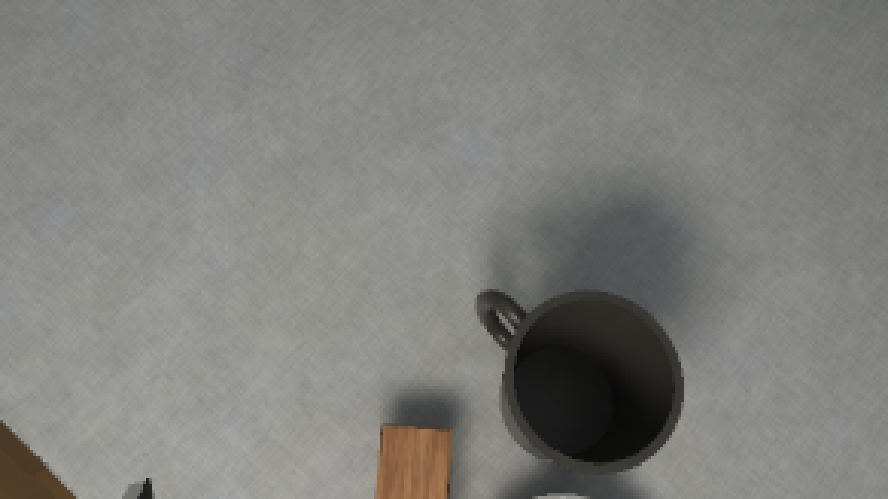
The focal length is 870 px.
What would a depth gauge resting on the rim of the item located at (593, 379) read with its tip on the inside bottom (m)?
0.095 m

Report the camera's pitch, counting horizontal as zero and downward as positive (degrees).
74 degrees

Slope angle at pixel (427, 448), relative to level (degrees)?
0 degrees

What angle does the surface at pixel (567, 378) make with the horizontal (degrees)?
0 degrees

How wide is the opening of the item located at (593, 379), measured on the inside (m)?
0.076 m

